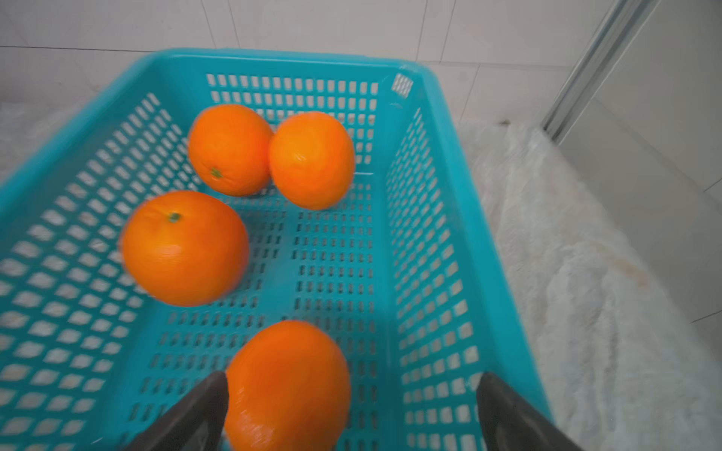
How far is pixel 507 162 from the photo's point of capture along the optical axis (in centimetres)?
36.5

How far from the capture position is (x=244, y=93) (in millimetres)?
240

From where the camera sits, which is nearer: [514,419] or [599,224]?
[514,419]

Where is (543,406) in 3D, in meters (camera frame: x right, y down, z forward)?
(0.067, 0.054, 0.087)

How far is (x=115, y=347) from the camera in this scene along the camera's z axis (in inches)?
7.12

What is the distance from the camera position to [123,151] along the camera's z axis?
190 mm

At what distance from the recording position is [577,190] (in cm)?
33.0

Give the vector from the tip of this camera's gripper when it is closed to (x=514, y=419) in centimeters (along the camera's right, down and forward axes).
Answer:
(4.6, -0.3, -2.4)

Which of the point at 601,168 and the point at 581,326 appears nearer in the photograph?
the point at 581,326

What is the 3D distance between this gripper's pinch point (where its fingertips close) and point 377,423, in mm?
99

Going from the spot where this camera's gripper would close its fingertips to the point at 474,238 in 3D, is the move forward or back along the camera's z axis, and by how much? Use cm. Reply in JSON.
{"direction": "forward", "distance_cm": 3.3}

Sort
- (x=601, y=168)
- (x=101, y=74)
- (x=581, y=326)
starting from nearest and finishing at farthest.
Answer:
(x=581, y=326)
(x=601, y=168)
(x=101, y=74)

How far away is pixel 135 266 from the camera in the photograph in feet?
0.498

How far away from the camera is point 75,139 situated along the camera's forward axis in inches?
6.11

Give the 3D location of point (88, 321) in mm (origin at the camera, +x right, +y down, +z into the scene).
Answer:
(-174, 52, 168)

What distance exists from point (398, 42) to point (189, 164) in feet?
1.060

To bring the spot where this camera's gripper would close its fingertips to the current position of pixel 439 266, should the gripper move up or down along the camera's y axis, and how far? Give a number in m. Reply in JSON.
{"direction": "up", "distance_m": 0.034}

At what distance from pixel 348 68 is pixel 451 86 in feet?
0.859

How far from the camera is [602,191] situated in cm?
35.0

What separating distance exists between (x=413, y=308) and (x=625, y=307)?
218mm

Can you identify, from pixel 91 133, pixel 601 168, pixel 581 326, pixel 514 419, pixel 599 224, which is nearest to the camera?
pixel 514 419

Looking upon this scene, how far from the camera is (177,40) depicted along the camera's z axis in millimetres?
365

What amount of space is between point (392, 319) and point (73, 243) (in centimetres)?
22.1

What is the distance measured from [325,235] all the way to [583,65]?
44.4 cm

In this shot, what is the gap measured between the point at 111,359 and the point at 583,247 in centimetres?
43.7

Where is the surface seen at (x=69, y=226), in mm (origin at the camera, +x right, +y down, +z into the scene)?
(-174, -7, 156)

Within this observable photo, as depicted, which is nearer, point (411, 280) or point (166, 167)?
point (411, 280)
